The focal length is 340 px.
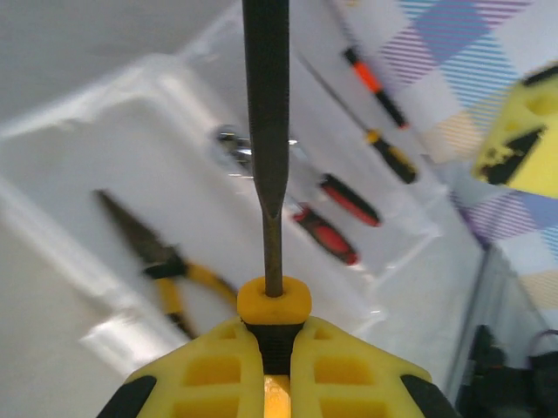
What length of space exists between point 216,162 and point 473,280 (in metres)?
0.53

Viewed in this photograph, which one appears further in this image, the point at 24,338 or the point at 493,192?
the point at 493,192

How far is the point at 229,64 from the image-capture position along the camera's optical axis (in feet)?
0.85

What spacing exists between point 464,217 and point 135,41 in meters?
0.66

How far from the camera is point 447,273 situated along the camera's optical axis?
528 millimetres

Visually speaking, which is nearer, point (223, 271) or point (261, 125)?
point (261, 125)

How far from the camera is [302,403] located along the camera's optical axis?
2.15 inches

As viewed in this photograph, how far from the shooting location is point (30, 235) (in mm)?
220

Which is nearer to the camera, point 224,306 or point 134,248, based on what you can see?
point 134,248

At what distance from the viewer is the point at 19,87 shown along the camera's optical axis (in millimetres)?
248

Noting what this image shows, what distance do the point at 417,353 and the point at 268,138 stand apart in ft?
1.44

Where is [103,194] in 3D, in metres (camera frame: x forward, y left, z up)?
(0.251, 0.126, 0.011)

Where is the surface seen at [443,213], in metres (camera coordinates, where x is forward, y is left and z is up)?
(0.586, -0.291, -0.006)

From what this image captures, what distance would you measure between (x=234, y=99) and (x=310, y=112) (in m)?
0.06

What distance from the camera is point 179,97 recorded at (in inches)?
10.72

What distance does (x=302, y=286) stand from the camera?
0.09 metres

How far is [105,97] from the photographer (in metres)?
0.21

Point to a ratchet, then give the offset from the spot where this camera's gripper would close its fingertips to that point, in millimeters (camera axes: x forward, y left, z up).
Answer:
[234,144], offset (135, 27, 79)
